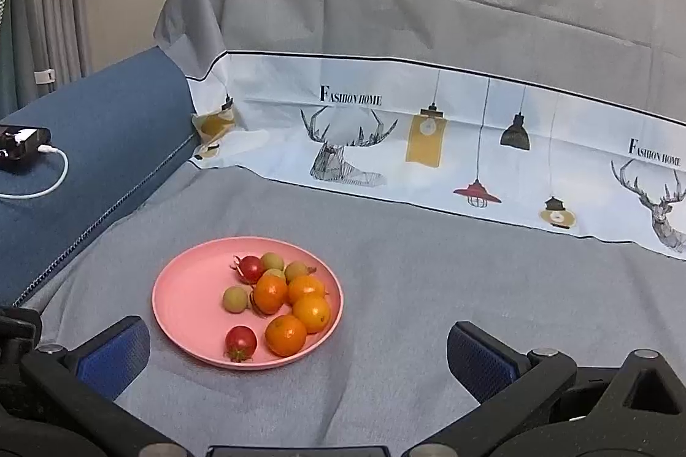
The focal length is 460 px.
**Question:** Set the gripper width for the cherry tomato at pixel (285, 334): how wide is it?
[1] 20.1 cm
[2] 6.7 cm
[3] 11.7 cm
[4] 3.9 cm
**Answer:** [4]

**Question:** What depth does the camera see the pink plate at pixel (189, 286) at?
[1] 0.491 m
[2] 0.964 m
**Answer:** [1]

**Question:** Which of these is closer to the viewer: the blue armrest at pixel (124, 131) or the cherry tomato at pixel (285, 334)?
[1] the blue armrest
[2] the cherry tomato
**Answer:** [2]

